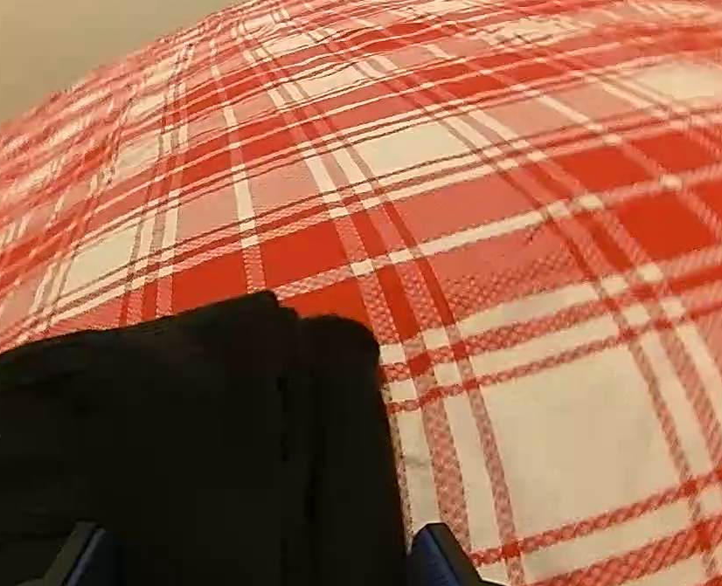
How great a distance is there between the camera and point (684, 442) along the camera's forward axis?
0.354 ft

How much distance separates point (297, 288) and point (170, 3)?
6.336 feet

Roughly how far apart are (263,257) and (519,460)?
124mm

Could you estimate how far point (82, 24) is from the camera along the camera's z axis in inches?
61.22

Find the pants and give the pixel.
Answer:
(164,446)

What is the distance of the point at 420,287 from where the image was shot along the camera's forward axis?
16.6cm

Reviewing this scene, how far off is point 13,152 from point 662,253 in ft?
2.918

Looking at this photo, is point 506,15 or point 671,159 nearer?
point 671,159

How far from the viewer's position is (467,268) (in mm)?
167

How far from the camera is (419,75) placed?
12.72 inches

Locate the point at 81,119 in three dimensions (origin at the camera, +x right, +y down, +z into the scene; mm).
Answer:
(-381, -267, 669)

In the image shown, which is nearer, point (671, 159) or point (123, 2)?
point (671, 159)

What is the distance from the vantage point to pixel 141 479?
118mm

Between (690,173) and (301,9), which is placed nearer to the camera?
(690,173)

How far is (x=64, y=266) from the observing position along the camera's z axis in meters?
0.268

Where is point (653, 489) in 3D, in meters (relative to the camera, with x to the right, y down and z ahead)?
(0.068, 0.040, 0.103)

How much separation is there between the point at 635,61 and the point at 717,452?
0.258 m

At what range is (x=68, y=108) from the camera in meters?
0.791
